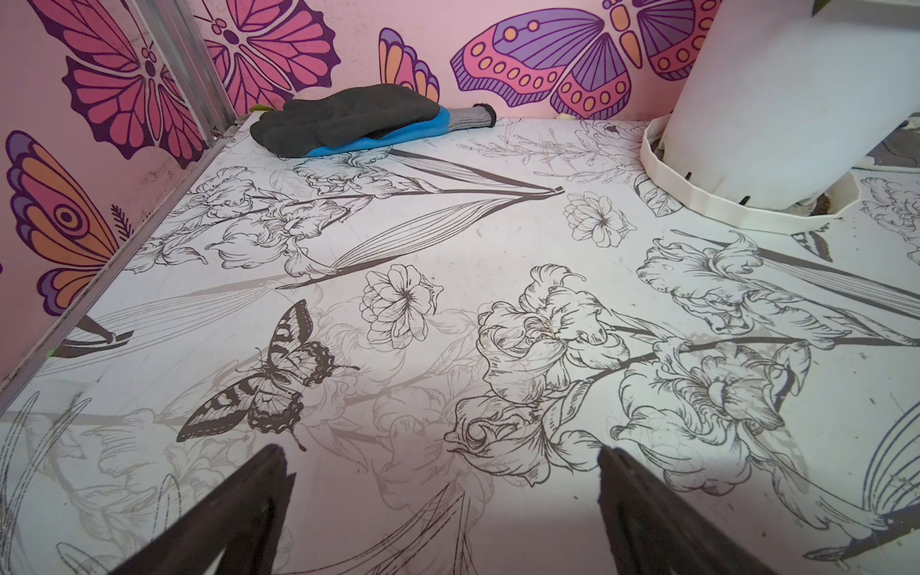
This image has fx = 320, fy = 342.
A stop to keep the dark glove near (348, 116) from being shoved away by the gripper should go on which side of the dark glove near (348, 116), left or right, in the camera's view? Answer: Left.
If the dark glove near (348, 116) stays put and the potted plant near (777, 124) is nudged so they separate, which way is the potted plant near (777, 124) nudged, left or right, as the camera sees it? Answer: Right.
